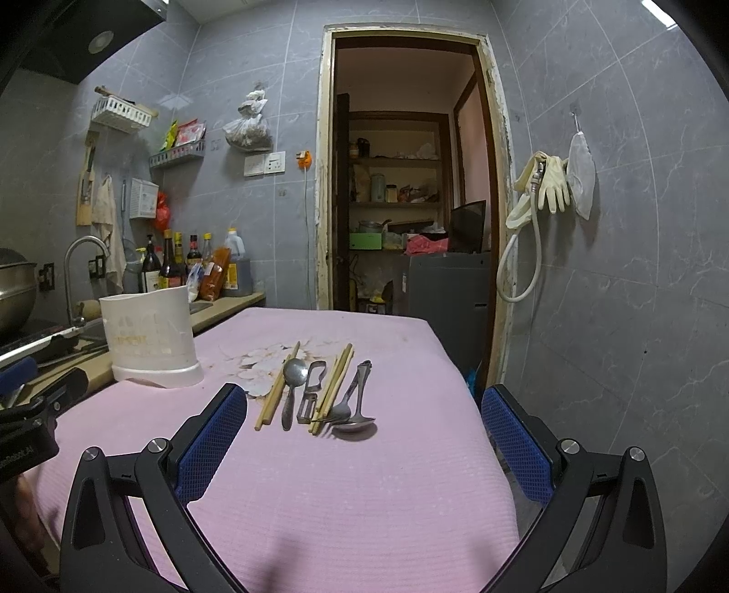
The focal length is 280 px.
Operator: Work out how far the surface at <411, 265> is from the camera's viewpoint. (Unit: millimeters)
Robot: Approx. 1358 mm
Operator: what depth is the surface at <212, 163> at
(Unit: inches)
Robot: Approx. 37.2 in
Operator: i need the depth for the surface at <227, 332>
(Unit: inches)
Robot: Approx. 21.2 in
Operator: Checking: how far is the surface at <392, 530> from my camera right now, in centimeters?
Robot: Approx. 13.6 cm
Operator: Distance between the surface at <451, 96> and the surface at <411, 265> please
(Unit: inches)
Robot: Approx. 67.4 in
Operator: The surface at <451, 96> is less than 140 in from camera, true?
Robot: Yes
